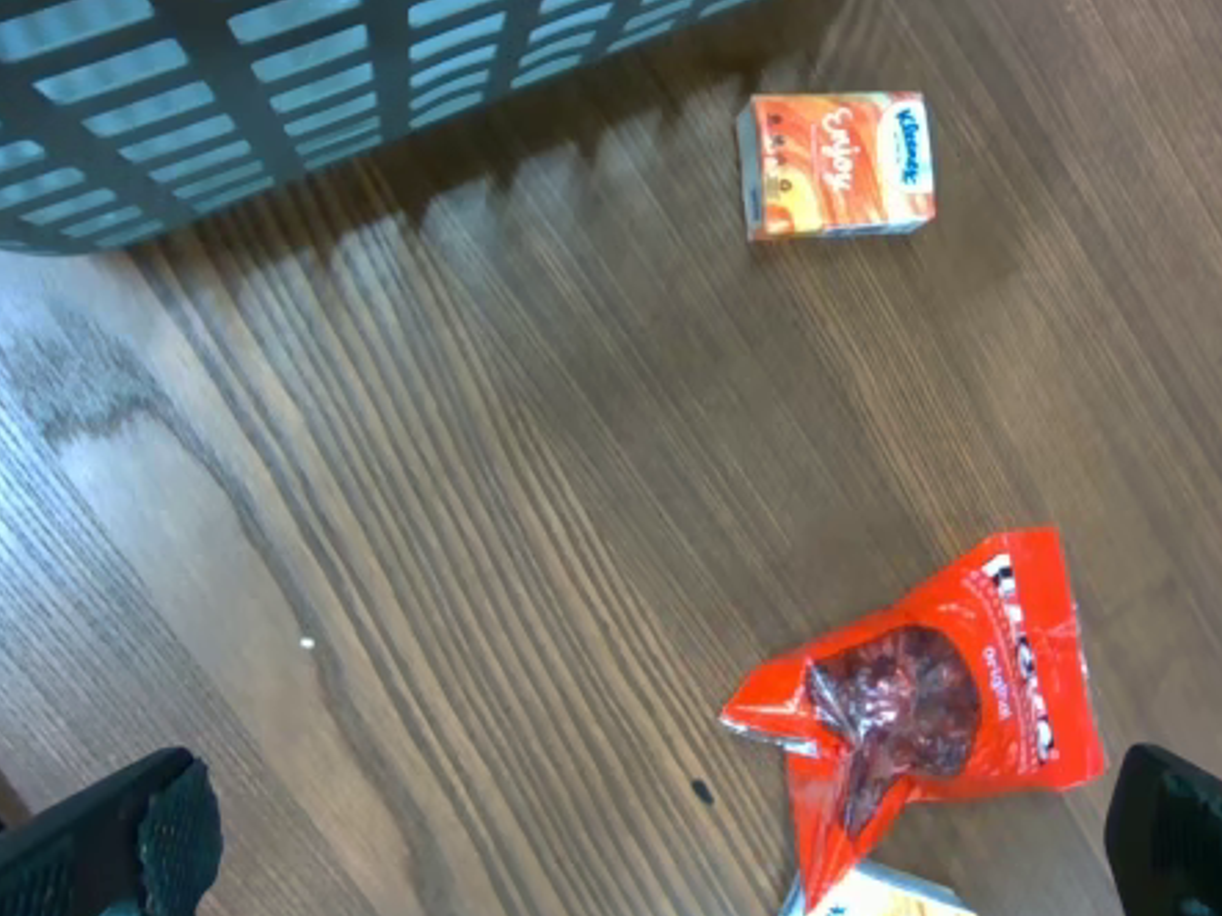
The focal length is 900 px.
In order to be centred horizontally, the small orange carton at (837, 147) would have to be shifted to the left.
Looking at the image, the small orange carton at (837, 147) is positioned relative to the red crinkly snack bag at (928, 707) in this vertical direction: up.
